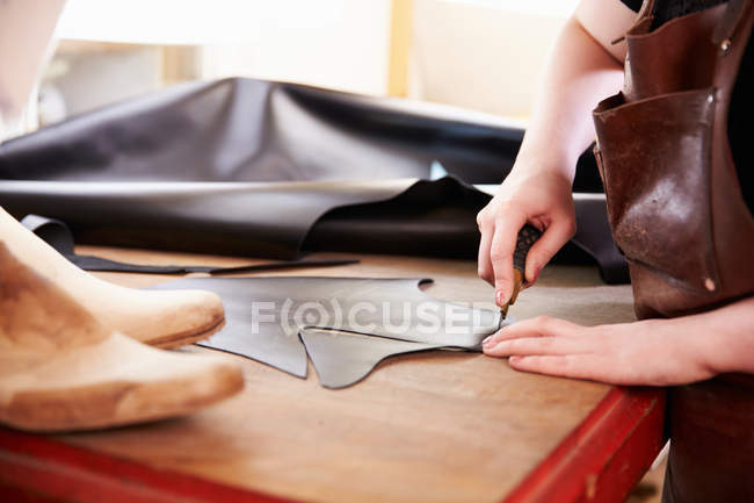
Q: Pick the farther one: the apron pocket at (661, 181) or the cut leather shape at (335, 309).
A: the cut leather shape
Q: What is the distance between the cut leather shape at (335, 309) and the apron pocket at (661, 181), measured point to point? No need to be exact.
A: about 31 centimeters
